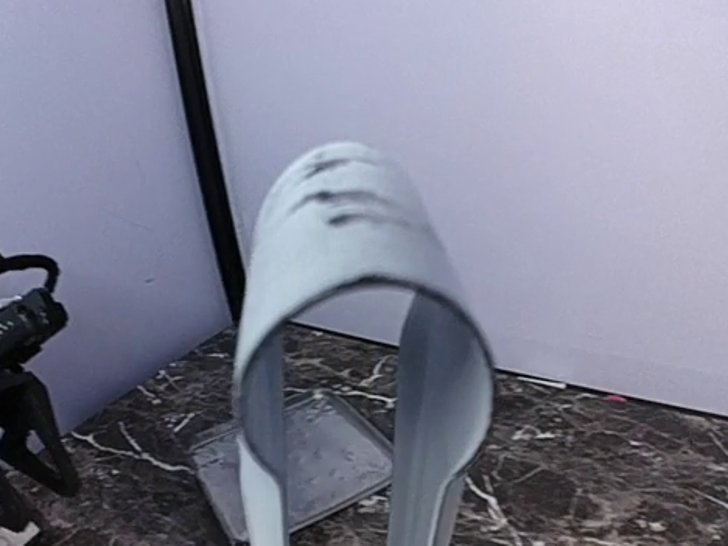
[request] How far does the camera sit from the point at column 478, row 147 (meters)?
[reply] ~0.569m
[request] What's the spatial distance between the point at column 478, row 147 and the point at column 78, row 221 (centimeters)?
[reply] ~51.6cm
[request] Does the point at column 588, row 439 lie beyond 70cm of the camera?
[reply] No
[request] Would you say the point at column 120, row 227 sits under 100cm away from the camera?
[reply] Yes
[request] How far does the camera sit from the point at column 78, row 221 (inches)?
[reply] ~25.2in
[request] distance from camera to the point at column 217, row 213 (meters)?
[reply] ~0.825m
